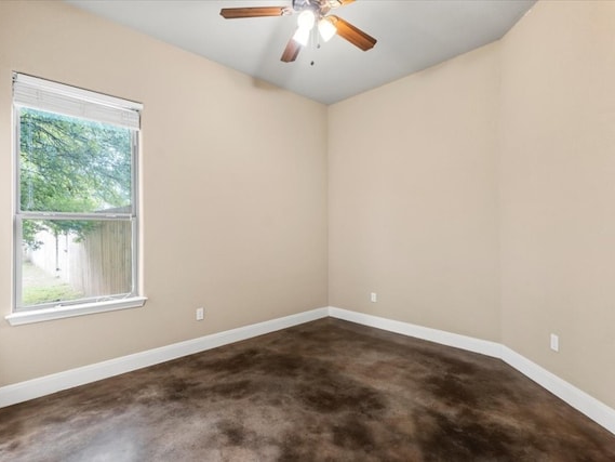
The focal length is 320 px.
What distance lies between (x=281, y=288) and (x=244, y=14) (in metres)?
2.98

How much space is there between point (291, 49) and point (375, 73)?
1.57m

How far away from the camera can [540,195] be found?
2662mm

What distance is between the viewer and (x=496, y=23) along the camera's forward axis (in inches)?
114

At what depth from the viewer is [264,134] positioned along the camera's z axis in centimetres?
400

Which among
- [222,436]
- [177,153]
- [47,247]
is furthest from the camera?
[177,153]

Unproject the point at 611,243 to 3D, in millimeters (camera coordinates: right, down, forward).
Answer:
(1926, 83, 2058)

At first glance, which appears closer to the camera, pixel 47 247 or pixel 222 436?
pixel 222 436

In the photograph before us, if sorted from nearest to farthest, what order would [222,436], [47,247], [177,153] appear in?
[222,436]
[47,247]
[177,153]

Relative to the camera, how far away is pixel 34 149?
247 cm

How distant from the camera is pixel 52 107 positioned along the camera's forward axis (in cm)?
252

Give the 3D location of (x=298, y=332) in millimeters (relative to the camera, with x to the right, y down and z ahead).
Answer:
(-112, 1269, 3997)

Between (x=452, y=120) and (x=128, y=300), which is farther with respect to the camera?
(x=452, y=120)

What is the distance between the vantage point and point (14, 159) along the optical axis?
2.37 meters

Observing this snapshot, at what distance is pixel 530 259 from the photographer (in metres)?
2.79

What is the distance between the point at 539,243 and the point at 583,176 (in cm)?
64

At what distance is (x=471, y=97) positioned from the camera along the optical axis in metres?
3.36

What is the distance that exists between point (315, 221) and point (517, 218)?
97.6 inches

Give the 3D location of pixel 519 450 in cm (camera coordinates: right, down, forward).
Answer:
(121, 126, 185)

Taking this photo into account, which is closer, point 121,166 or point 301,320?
point 121,166

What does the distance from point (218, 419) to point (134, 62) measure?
3.09 meters

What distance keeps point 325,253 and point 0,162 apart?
11.9ft

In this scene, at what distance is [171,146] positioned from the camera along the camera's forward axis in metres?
3.16
